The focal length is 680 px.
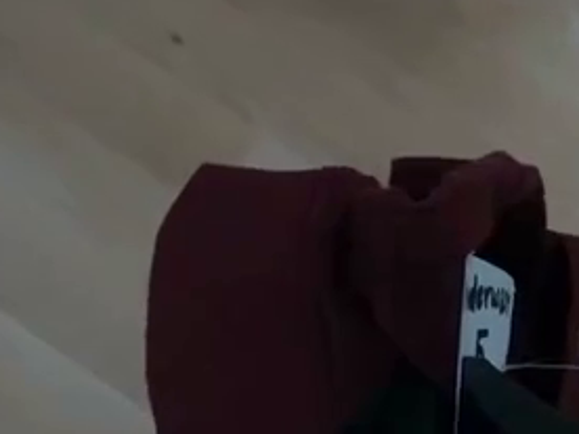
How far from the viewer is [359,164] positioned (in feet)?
1.01

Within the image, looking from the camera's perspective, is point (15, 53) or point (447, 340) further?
point (15, 53)

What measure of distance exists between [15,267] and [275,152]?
12.4 cm

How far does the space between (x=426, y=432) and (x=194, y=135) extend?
0.841 ft

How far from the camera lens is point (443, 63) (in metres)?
0.31

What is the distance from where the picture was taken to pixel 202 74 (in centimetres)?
32.3

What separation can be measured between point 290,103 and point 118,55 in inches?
3.22

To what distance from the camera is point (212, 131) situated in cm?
31.7

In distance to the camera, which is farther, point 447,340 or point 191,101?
point 191,101

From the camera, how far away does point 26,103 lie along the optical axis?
328mm

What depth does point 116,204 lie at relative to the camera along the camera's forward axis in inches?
12.37

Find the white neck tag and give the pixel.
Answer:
(485, 321)

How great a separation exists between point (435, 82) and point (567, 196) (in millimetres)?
79

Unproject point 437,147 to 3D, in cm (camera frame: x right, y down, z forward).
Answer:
(6.7, -3.1, 30.5)

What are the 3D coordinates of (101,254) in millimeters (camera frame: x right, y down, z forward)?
(-80, 17, 310)

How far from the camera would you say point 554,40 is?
30.9 cm

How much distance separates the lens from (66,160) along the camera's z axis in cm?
32.1
